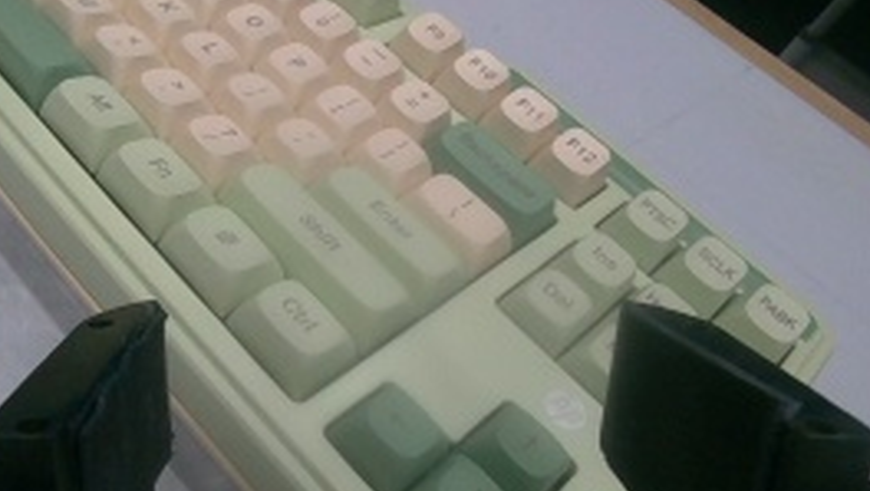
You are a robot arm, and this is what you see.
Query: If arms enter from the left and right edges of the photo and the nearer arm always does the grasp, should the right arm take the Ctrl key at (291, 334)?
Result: no
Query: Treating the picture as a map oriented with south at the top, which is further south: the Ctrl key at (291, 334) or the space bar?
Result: the space bar
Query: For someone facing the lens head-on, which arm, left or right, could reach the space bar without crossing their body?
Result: right
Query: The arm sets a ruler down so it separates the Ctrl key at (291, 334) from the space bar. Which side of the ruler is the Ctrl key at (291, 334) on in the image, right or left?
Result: right
